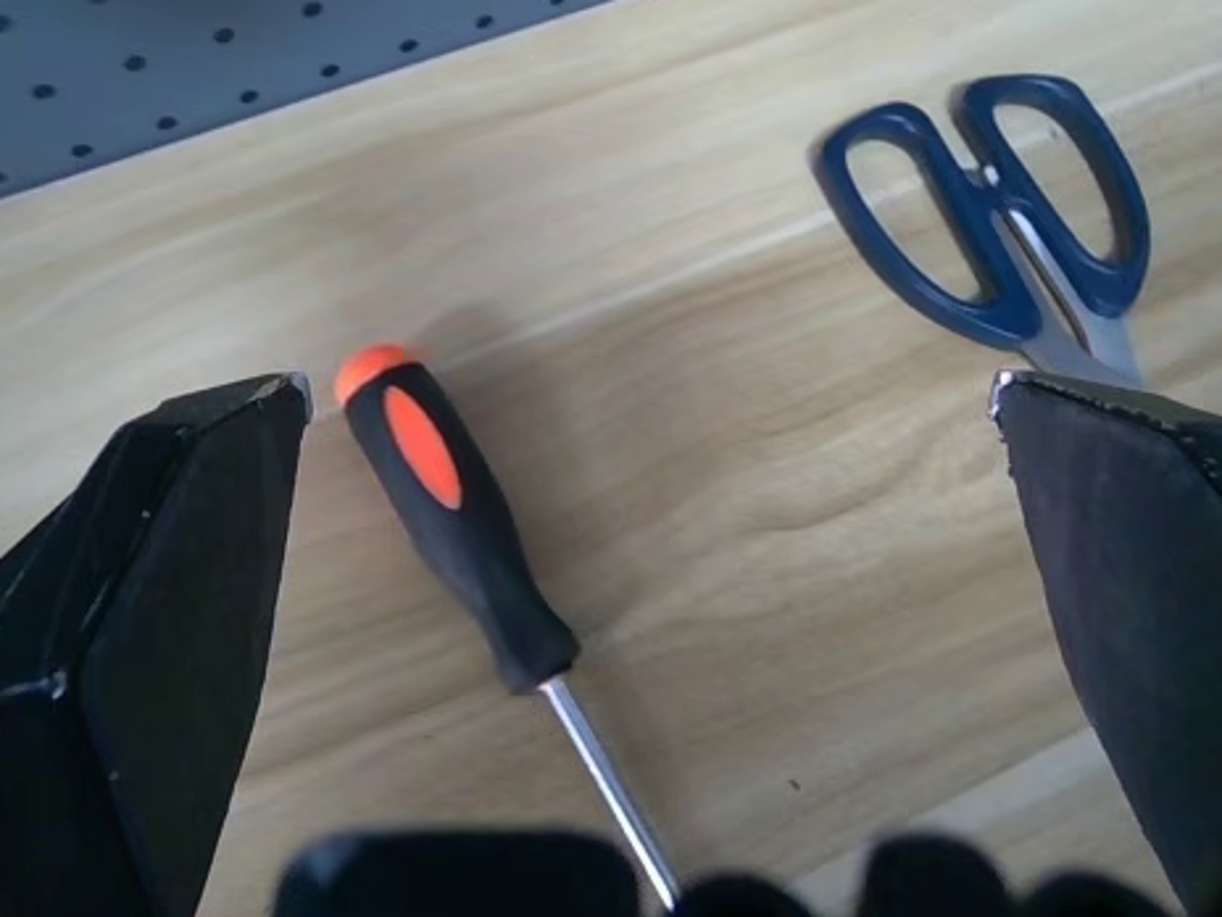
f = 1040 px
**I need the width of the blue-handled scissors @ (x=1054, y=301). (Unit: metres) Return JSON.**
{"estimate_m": 0.082}

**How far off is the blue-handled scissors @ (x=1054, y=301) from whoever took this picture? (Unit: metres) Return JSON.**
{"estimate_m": 0.263}

